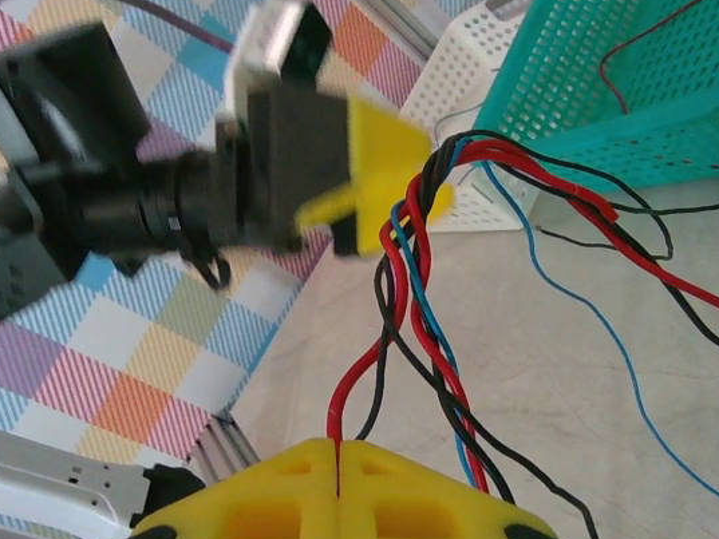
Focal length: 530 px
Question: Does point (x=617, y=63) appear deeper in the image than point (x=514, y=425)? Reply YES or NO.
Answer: YES.

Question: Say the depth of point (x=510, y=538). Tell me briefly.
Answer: I'd estimate 0.062 m.

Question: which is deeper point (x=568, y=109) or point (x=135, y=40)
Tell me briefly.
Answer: I'd go with point (x=135, y=40).

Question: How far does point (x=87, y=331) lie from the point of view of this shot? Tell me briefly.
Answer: Its depth is about 0.732 m.

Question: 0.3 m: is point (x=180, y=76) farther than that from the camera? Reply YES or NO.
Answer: YES.

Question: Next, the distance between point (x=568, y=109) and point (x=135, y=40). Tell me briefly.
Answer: Estimated: 0.587 m.

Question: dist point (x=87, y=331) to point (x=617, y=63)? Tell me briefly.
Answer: Approximately 0.729 m.

